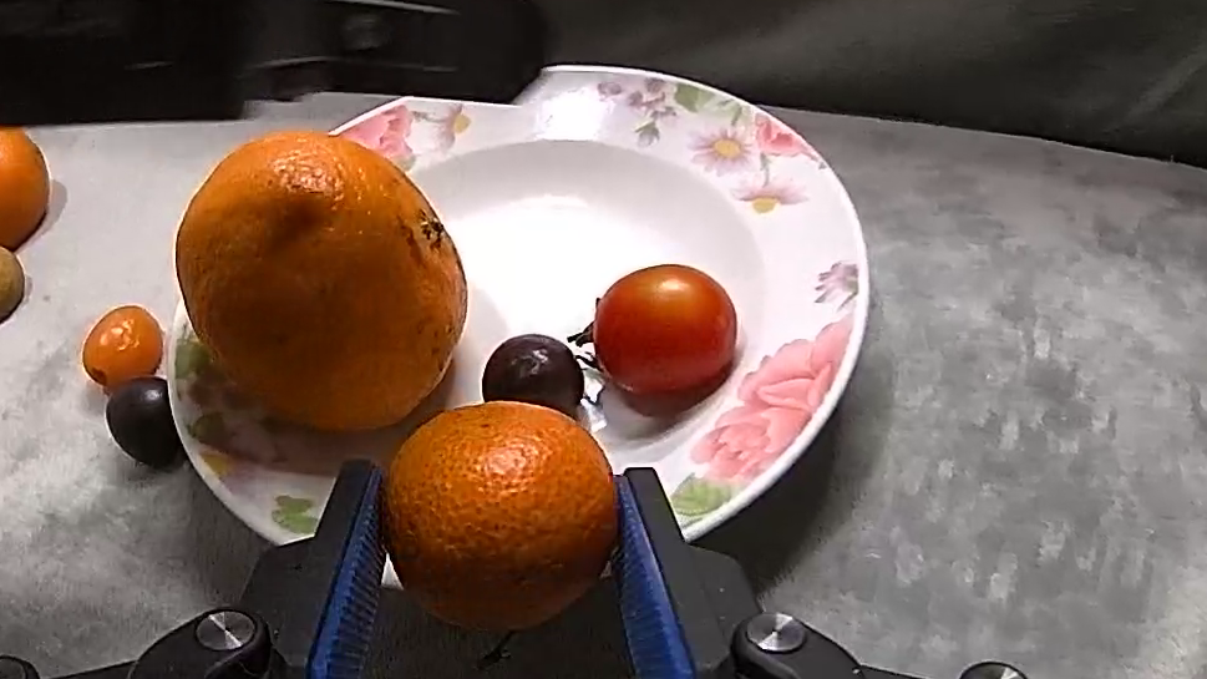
Question: To stretch a string straight from the camera to one object, which needs the longer string, the small mandarin at <500, 512> or the kumquat?
Answer: the kumquat

Question: To keep the kumquat in view, which half of the photo should you cover, the left or right?
Answer: right

Question: In a depth map coloured red for near and blue for far, would the kumquat be redder than the small mandarin at <500, 512>?
Answer: no

Question: On a mirror-reversed display of this view, which side of the small mandarin at <500, 512> would the dark plum show up on, left or right?
Answer: right

Question: Treated as a south-up map, would the grape at <534, 373> lie to the south of the small mandarin at <500, 512>?
Answer: yes

Question: Suppose a coordinate system puts the kumquat at a higher x than the grape at <534, 373>. Toward which image side, left or right, does x increase?
Answer: left

